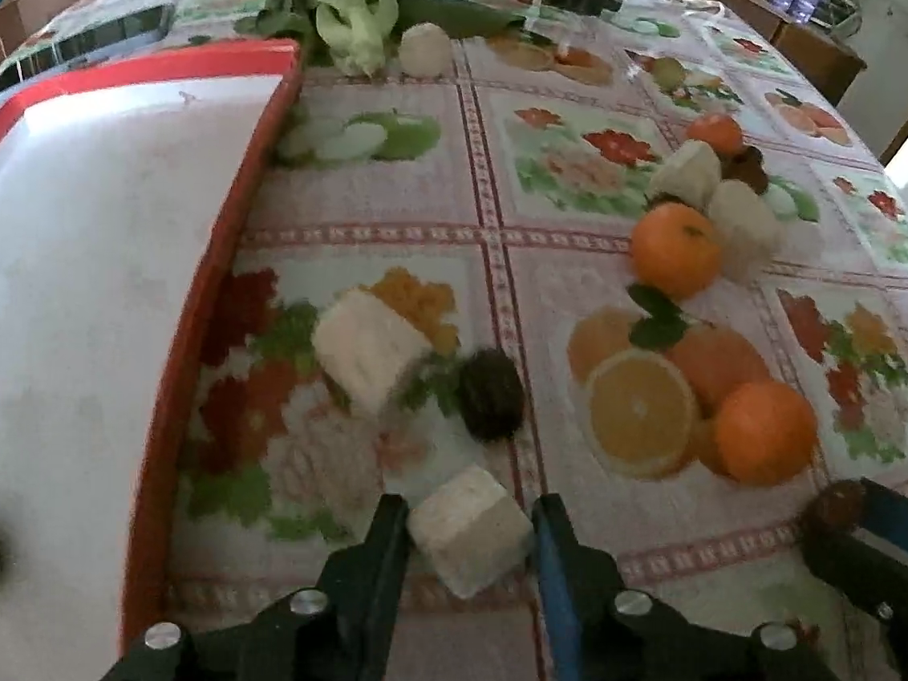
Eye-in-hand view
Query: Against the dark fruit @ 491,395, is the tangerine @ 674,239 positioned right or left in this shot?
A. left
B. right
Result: B
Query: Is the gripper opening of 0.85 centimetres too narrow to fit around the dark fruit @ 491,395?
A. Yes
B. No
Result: A
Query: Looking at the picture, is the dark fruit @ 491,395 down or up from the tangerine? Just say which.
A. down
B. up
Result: A
